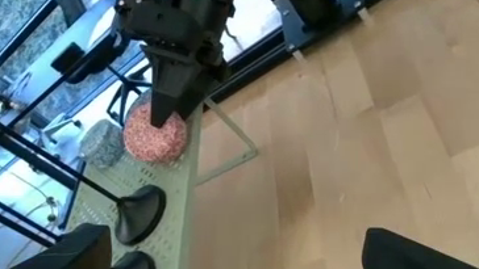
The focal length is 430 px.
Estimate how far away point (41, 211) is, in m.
3.408
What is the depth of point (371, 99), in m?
0.512
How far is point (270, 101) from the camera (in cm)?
65.3
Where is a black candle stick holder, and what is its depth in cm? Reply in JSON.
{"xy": [141, 207], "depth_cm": 42.8}
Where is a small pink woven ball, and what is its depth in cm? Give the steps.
Pixel: (155, 144)
Edges: (125, 128), (186, 138)
Size in the image = √((186 - 125)² + (138 - 128)²) = 62 px
True size ≈ 6.9 cm
Distance from the camera = focal length · true size / size in the image = 430 · 6.9 / 62 = 47.9 cm
